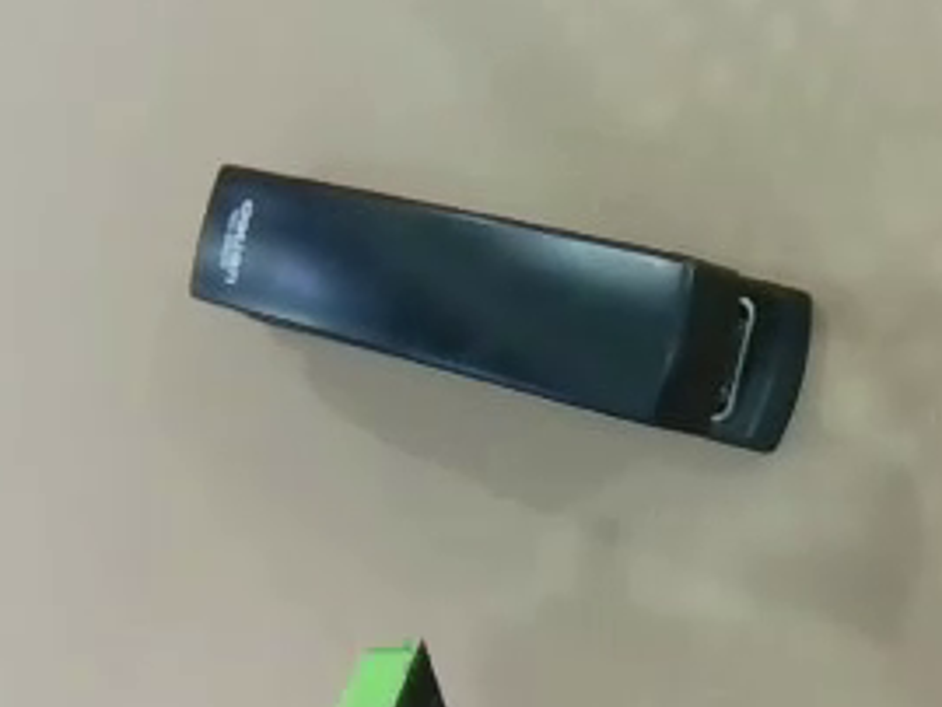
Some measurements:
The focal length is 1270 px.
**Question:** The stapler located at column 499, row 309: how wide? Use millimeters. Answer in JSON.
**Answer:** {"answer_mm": 27}

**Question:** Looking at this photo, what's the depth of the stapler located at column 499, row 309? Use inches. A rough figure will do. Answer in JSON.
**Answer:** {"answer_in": 8}

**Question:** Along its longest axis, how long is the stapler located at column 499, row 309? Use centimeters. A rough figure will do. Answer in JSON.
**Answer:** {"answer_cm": 12}

